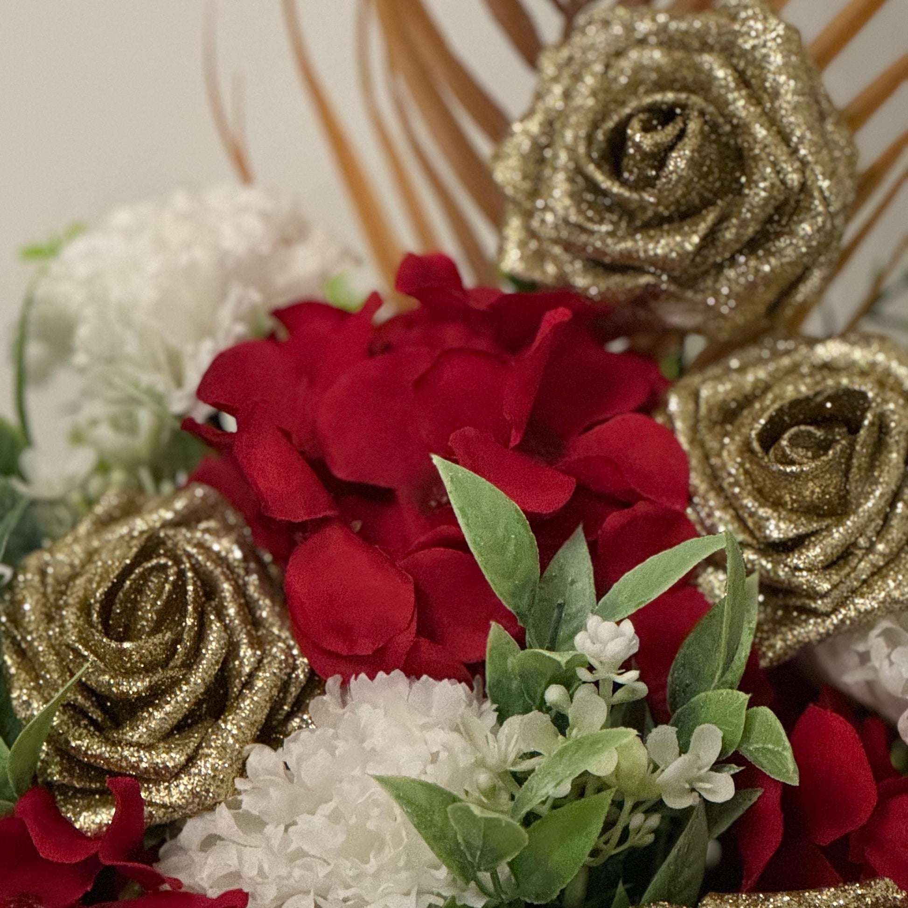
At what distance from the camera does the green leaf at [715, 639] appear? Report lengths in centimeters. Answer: 29.4 cm.
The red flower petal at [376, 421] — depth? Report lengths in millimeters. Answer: 318 mm.
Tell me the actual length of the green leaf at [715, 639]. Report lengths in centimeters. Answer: 3.3 cm.
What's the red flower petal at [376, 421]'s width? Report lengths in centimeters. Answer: 2.7 cm.
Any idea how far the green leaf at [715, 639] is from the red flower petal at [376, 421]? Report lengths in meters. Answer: 0.081 m.
